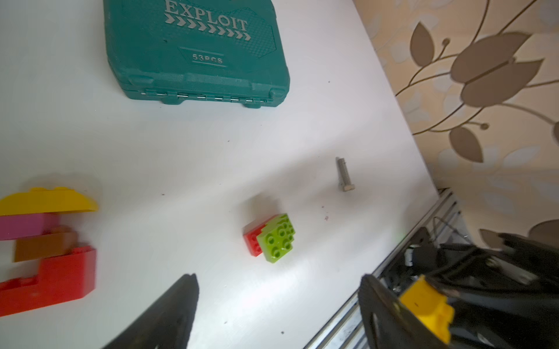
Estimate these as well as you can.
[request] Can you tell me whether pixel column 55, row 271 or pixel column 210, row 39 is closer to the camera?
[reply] pixel column 55, row 271
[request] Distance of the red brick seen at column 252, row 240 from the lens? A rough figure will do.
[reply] approximately 11 inches
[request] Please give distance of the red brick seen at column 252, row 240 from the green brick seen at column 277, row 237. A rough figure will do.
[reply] approximately 2 inches
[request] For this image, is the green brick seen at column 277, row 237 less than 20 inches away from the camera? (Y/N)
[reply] Y
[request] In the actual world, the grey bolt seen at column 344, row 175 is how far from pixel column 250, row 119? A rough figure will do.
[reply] approximately 8 inches
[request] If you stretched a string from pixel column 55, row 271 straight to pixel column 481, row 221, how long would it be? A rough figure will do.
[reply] approximately 35 inches
